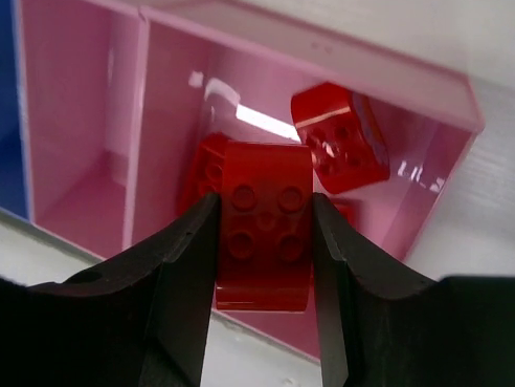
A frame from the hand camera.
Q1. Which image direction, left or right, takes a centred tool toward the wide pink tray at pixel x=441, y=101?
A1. right

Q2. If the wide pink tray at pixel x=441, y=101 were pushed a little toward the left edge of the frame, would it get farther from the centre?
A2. no

